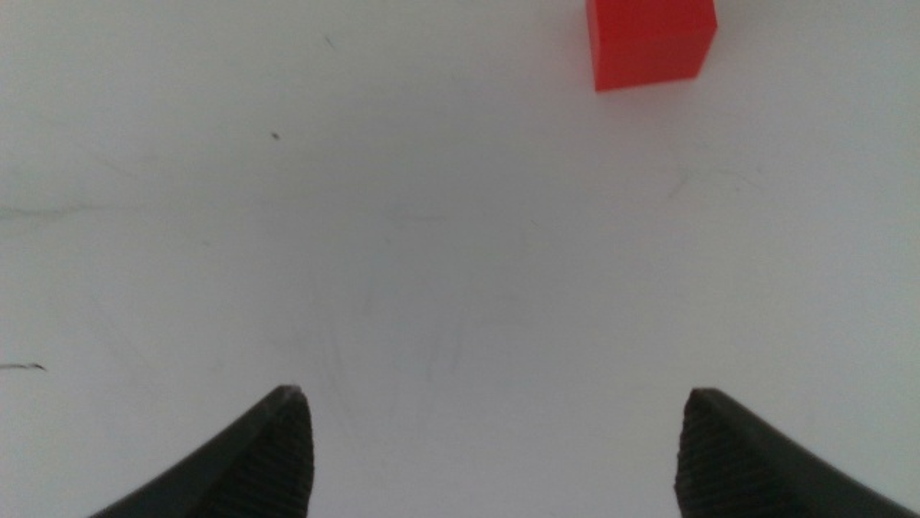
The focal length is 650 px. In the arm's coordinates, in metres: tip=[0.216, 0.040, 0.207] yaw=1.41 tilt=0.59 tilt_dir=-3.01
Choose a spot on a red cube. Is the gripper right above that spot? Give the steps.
Red cube: pixel (650, 41)
Where the gripper would land: (551, 408)
Gap right in the image ≈ 0.048 m
Gap up in the image ≈ 0.157 m
Image right, in the arm's axes = (cos(yaw), sin(yaw)) = (cos(1.41), sin(1.41)) = (0.160, 0.987)
Image up, in the arm's axes = (-sin(yaw), cos(yaw)) = (-0.987, 0.160)
Move = gap right · image right + gap up · image up = 0.048 · (0.160, 0.987) + 0.157 · (-0.987, 0.160) = (-0.147, 0.072) m
Target = tip + move = (0.216, 0.040) + (-0.147, 0.072) = (0.069, 0.112) m
Distance to move = √((-0.147)² + 0.072²) = 0.164 m
Lined up (within 0.02 m)? 0.164 ≥ 0.02, so no
